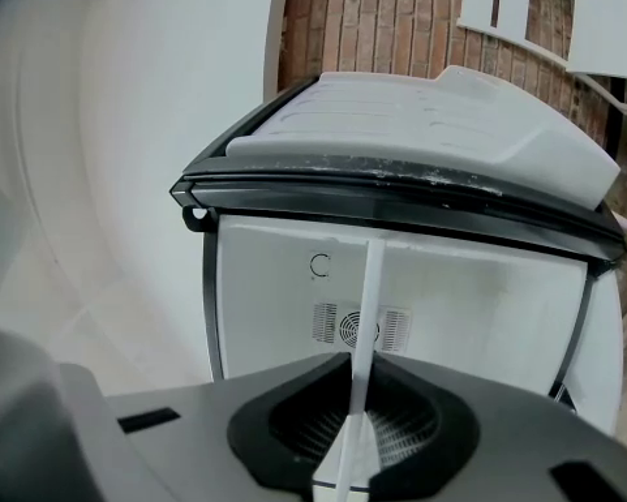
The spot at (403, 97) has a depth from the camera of 9.4 inches.
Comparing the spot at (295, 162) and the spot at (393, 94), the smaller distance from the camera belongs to the spot at (295, 162).
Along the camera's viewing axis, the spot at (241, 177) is 5.7 inches out.
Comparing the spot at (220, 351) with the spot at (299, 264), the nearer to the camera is the spot at (220, 351).
